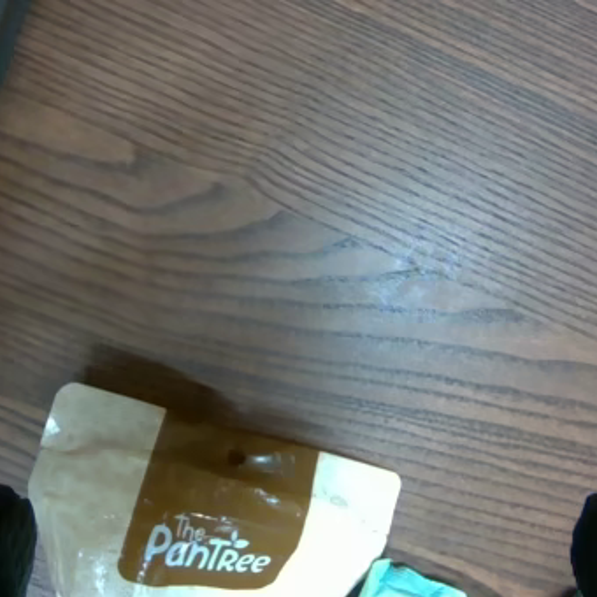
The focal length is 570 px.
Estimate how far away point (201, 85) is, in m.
0.242
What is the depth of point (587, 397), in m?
0.266
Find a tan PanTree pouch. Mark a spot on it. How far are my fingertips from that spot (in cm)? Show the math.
Where the fingertips would meet: at (291, 518), depth ≈ 9.5 cm
Tan PanTree pouch: at (215, 525), depth ≈ 22.6 cm
Forward = object depth − fingertip depth = 22.6 − 9.5 = 13.1 cm
Right of the fingertips ≈ -3.2 cm
Down from the fingertips ≈ 4.9 cm
Distance = √(forward² + right² + down²) = √(13.1² + (-3.2)² + 4.9²) = 14.3 cm
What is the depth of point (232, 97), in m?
0.243
